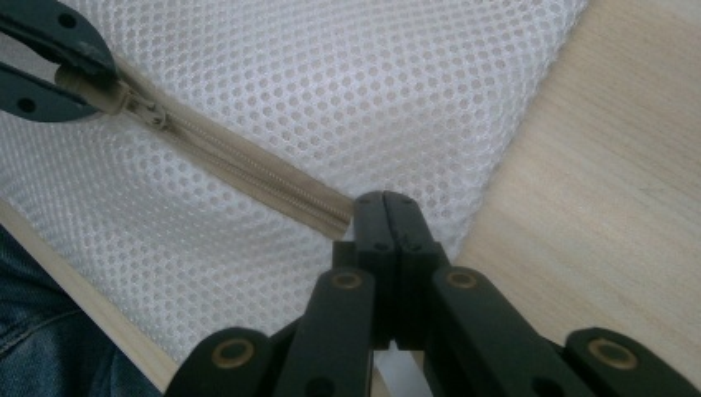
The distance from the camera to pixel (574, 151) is 106mm.
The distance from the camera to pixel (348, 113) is 114mm.
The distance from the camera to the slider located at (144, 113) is 126mm.
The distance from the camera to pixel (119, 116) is 128mm.
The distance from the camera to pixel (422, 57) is 113mm.
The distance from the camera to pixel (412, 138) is 111mm.
